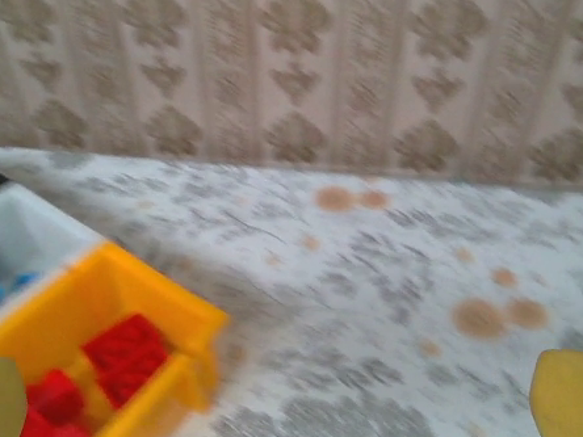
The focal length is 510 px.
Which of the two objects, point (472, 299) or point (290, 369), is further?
point (472, 299)

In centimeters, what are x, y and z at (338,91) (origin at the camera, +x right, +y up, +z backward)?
(4.8, 13.1, -52.2)

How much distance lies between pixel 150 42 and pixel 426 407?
1.368 ft

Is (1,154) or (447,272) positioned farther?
(1,154)

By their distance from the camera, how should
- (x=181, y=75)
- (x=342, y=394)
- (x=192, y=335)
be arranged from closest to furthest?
(x=192, y=335), (x=342, y=394), (x=181, y=75)

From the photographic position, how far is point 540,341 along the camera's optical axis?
0.410 meters

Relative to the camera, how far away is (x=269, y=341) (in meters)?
0.410

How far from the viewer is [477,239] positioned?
490 millimetres

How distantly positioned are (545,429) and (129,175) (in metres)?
0.525

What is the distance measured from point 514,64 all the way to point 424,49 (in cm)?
8.5

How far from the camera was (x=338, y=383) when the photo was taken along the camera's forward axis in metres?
0.384

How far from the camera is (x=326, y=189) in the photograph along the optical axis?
541 mm

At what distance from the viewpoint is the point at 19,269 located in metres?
0.458

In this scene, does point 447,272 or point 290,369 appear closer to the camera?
point 290,369

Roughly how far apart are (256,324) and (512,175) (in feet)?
1.095

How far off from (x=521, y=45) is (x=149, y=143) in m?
0.410

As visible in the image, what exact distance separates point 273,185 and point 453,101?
0.203m

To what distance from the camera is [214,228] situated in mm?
501

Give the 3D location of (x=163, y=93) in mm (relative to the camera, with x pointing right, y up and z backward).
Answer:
(-141, 137, -550)

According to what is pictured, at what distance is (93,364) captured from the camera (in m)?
0.366

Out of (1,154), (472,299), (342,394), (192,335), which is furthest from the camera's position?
(1,154)

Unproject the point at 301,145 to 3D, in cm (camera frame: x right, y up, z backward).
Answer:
(1.1, 8.3, -57.4)

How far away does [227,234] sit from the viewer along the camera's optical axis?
1.623 ft
